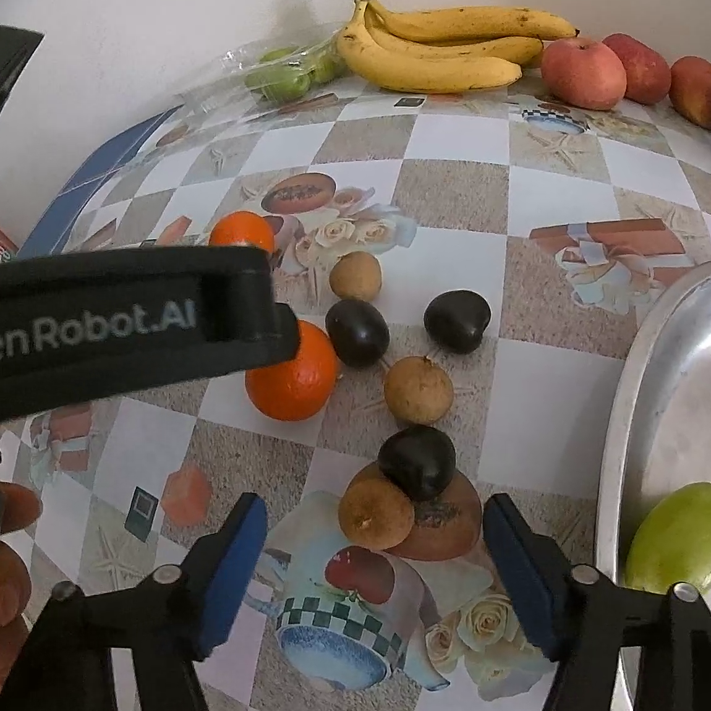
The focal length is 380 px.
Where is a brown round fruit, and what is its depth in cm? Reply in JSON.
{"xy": [374, 512], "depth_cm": 12.0}
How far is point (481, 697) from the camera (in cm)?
10.6
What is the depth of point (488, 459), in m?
0.139
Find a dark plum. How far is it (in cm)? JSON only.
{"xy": [417, 462], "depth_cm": 12.5}
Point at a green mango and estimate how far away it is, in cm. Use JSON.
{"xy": [682, 539], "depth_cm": 8.2}
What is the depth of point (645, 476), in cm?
11.7
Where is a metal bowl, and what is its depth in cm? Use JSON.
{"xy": [646, 371], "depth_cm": 10.4}
